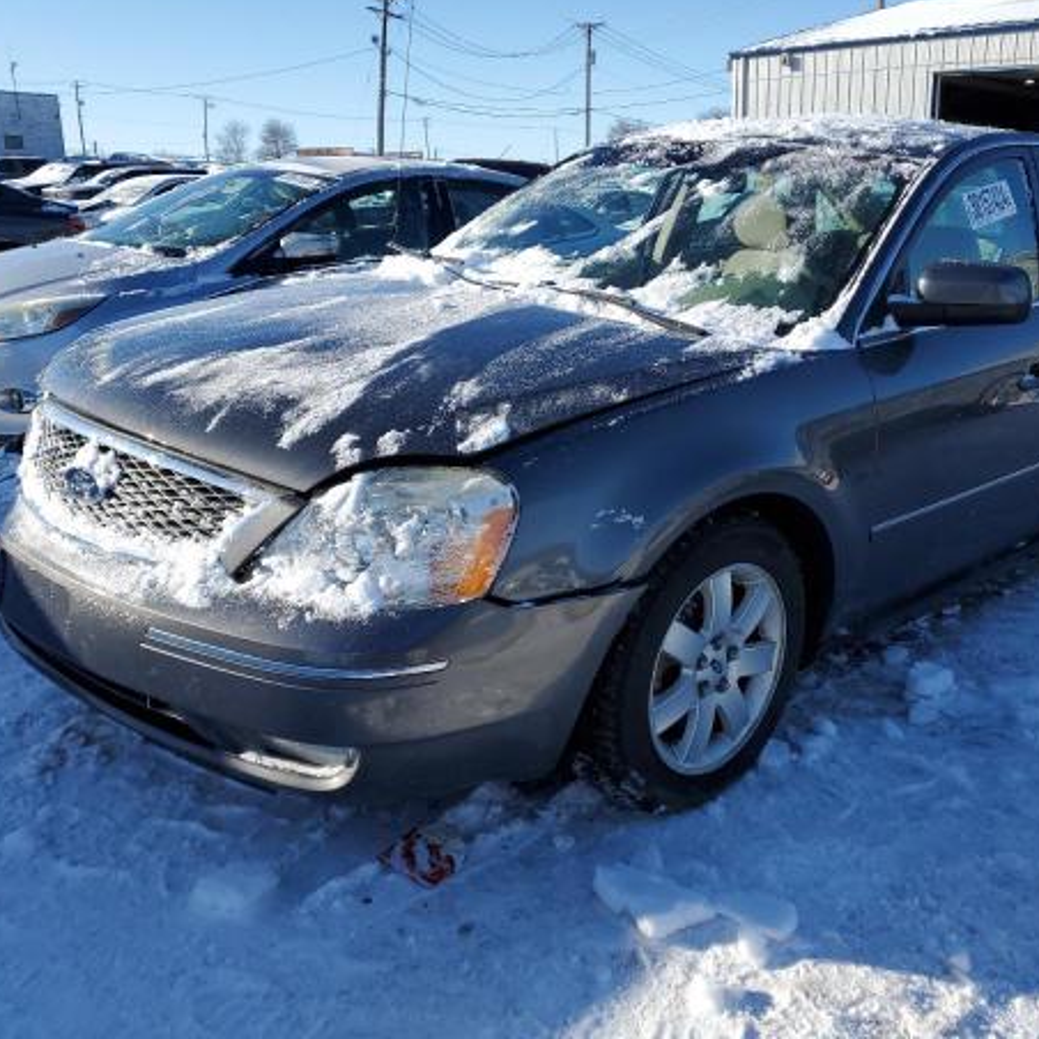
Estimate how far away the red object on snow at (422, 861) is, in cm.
238.1
